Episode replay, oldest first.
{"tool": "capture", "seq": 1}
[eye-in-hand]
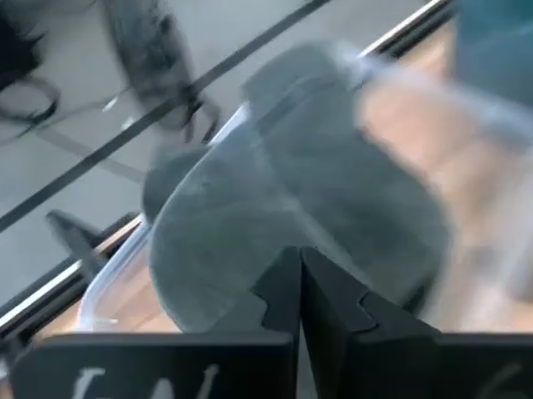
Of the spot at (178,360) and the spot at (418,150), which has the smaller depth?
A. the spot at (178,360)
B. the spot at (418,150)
A. the spot at (178,360)
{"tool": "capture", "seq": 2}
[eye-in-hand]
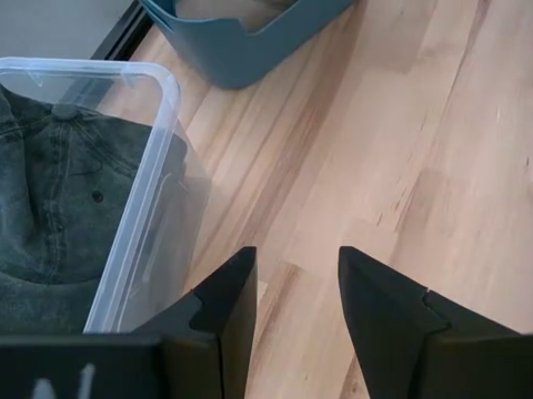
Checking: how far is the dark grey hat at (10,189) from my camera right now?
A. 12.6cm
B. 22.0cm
B. 22.0cm
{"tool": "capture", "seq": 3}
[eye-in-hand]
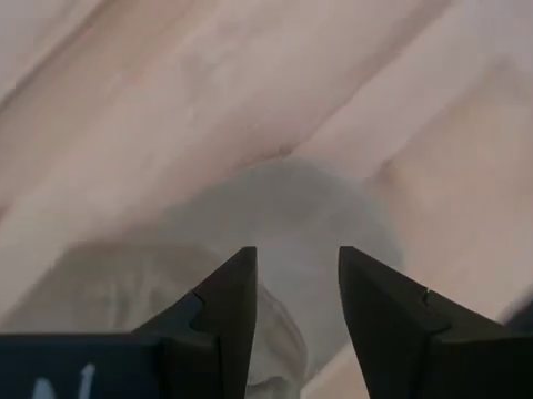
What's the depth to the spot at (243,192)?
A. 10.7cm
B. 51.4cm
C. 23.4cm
C. 23.4cm
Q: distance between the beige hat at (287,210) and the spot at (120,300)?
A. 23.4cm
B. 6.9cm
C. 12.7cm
C. 12.7cm
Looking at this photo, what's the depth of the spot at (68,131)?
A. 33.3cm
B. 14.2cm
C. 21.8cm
C. 21.8cm
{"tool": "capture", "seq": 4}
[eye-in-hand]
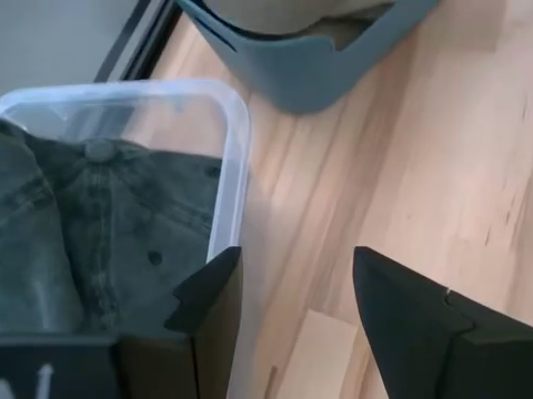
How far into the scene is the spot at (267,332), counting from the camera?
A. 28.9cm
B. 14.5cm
A. 28.9cm
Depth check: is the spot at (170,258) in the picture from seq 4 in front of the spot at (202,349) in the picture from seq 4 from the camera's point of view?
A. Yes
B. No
B. No
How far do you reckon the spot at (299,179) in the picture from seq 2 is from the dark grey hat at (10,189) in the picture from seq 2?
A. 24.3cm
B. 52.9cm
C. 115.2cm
A. 24.3cm
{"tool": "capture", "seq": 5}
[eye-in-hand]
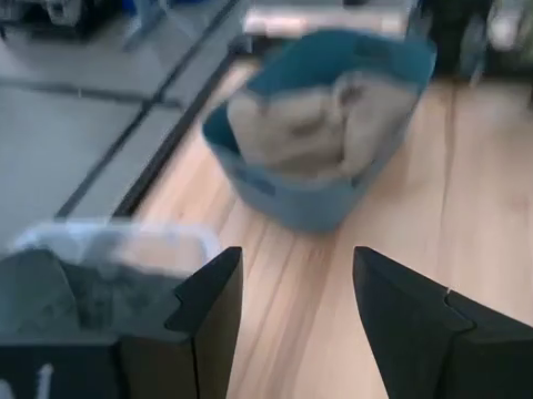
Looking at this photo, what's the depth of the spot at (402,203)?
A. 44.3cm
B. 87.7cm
A. 44.3cm
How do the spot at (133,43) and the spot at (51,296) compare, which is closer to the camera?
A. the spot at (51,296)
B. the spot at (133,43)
A. the spot at (51,296)
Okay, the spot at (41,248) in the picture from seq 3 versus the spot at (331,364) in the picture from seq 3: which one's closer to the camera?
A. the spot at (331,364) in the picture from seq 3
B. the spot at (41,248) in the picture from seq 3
B. the spot at (41,248) in the picture from seq 3
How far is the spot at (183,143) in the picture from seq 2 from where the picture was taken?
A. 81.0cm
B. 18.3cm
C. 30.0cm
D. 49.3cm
C. 30.0cm
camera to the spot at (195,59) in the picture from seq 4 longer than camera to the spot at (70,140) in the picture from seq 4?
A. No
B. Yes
B. Yes
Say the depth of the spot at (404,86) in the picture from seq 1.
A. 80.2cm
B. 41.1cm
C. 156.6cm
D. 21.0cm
B. 41.1cm
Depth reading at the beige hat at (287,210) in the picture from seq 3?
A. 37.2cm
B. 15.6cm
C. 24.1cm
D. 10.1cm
C. 24.1cm
